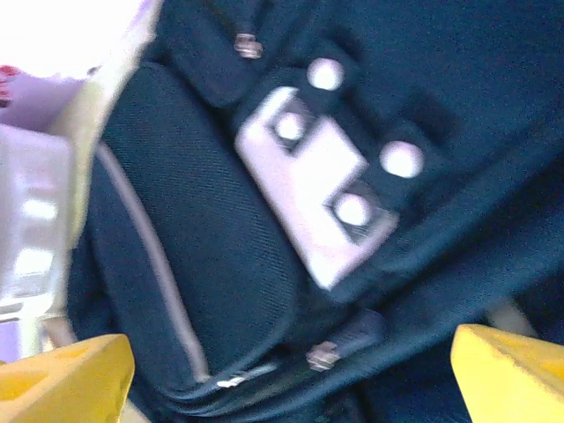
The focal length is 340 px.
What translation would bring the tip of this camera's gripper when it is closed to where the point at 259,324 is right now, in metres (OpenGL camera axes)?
(-0.016, -0.026, -0.097)

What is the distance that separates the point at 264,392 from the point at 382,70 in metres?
0.180

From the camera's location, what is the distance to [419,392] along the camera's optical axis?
14.5 cm

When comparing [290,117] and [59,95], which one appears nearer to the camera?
[290,117]

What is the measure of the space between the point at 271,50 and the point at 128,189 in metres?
0.164

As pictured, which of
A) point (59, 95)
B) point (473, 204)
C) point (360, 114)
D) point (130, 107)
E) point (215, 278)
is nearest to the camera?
point (473, 204)

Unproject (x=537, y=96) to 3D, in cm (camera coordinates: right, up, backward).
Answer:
(8.5, 3.9, -11.4)

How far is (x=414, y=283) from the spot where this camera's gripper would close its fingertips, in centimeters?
7.6

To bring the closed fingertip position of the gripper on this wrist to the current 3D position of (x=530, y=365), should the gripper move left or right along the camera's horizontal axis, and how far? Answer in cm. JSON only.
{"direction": "right", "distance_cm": 4.7}

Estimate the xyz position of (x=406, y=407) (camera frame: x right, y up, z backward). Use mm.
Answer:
(53, -84, -147)

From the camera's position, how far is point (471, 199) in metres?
0.127

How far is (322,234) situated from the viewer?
0.574ft

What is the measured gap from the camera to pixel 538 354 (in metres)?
0.071

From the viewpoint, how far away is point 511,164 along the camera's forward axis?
11.8 cm

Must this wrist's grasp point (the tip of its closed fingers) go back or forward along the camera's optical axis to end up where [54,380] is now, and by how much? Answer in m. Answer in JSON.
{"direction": "back", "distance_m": 0.026}

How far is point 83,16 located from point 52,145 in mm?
175

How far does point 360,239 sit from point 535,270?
6.7cm

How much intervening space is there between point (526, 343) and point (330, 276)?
100 mm

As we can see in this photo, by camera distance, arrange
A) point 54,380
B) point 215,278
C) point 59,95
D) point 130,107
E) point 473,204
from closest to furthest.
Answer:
point 54,380 < point 473,204 < point 215,278 < point 130,107 < point 59,95

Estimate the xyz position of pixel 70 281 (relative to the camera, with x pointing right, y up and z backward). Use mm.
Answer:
(-204, -66, -324)

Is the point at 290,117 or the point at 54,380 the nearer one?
the point at 54,380

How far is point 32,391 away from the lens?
0.064 meters

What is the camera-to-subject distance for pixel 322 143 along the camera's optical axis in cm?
17.4

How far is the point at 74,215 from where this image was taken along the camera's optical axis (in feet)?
1.516

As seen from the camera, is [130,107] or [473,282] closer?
[473,282]

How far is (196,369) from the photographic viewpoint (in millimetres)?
214

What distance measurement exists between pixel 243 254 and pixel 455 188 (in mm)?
117
